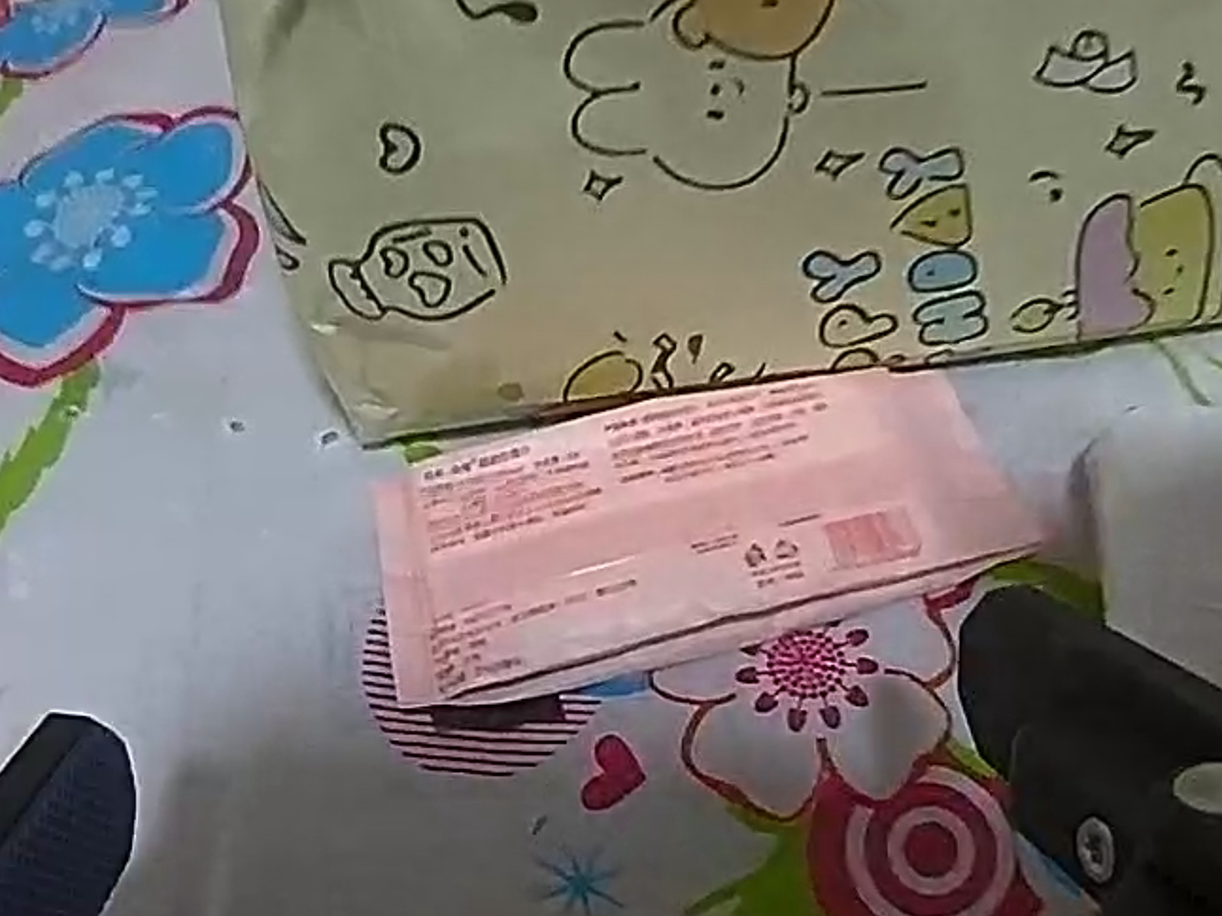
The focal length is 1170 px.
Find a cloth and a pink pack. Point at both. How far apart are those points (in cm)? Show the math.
Cloth: pixel (218, 586), depth ≈ 16.5 cm
Pink pack: pixel (694, 559), depth ≈ 15.4 cm
Gap across the image ≈ 7.0 cm
Depth gap = 16.5 − 15.4 = 1.1 cm
Distance = √(gap across the image² + depth gap²) = √(7.0² + 1.1²) = 7.1 cm
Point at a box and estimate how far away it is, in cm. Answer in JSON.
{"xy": [786, 95], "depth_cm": 14.1}
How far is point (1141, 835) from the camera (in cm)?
6.5
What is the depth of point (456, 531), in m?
0.16
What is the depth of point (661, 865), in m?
0.13
